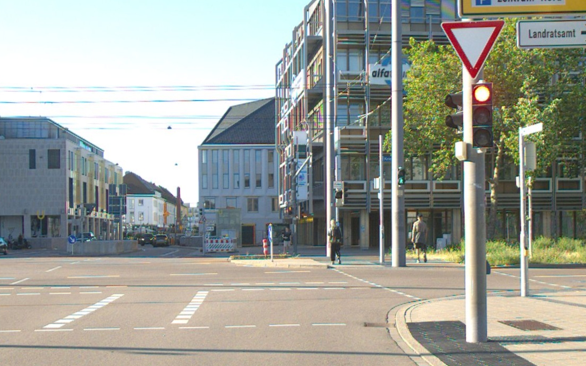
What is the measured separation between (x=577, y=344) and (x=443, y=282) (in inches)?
482

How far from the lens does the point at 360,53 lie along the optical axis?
2674 inches

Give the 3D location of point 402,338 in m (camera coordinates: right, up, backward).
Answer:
(1.52, -2.05, -11.72)

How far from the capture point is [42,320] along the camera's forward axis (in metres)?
13.7

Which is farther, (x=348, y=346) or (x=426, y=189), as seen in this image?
(x=426, y=189)

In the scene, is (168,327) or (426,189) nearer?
(168,327)

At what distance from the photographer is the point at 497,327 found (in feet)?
41.5

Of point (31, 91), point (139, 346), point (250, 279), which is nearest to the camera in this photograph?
point (139, 346)

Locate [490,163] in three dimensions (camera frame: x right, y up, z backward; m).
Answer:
(17.14, 1.61, -74.22)

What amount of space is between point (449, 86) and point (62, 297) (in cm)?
4180

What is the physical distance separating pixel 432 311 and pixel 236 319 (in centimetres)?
354

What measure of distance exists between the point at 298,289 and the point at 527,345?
10258 mm

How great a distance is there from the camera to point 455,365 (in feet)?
30.7

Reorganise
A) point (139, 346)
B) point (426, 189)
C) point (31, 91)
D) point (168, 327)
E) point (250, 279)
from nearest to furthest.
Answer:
point (139, 346)
point (168, 327)
point (250, 279)
point (31, 91)
point (426, 189)

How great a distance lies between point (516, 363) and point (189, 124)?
1147 inches

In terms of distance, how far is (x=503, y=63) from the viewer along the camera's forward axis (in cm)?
5691

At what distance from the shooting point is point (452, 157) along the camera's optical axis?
68493 mm

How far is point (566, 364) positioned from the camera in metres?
8.97

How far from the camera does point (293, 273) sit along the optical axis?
84.7 feet

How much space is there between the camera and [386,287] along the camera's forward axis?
21.4 meters

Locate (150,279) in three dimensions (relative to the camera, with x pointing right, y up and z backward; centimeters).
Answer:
(-401, -261, -2396)

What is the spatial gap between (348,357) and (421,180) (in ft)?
188

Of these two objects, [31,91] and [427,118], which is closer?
[31,91]
